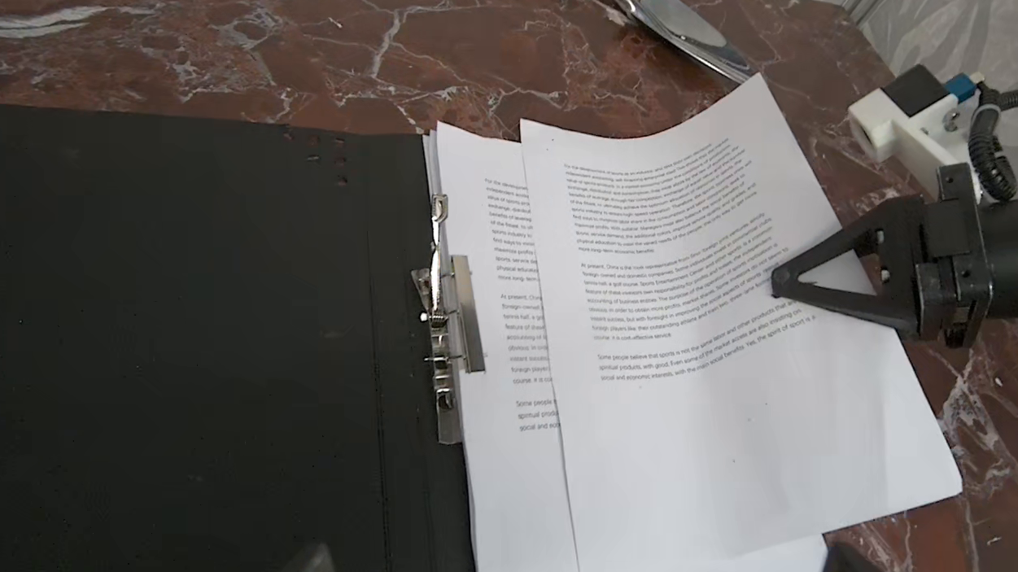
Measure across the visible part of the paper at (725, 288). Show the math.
Actual size ≈ 29.5 cm
Edges: (693, 118), (774, 543)
Size in pixels = √((774 − 693)² + (543 − 118)²) = 433 px
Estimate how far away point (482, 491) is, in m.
0.28
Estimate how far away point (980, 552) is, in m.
0.38
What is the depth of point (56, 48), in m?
0.33
